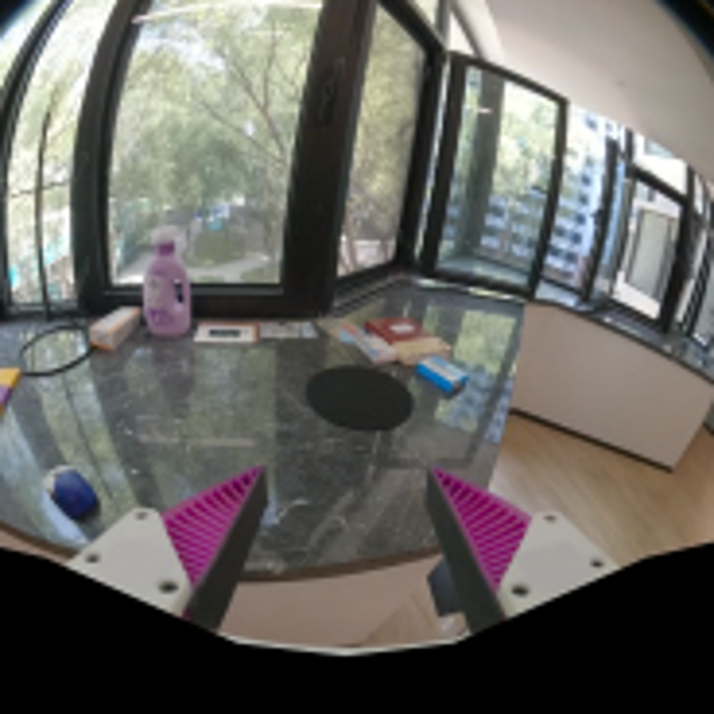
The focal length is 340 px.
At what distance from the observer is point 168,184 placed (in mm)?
709

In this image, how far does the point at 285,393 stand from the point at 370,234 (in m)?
0.81

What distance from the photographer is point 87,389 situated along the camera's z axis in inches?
20.61

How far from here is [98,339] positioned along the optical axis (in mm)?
641

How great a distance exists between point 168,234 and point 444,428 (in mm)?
735

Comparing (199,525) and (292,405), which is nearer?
(199,525)

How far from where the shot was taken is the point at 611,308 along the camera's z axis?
77.65 inches

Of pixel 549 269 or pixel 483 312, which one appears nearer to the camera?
pixel 483 312

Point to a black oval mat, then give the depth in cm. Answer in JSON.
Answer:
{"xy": [358, 401], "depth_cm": 66.4}

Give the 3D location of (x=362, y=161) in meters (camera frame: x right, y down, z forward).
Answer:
(0.024, -0.649, 0.995)

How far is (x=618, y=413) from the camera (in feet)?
6.06

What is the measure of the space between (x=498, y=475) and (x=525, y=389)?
0.68 m

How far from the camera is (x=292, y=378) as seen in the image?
0.70m

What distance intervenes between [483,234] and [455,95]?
0.69 m

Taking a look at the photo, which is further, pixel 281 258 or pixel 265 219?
pixel 281 258

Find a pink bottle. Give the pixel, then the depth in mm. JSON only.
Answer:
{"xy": [164, 285], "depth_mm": 702}

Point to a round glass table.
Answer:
[261,459]

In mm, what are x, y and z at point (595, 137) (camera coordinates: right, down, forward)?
(1484, -1319, 1311)

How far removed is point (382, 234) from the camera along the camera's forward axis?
1320 millimetres

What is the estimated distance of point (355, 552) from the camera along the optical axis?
14.71 inches

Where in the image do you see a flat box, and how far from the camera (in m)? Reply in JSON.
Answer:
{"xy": [397, 324], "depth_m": 0.964}
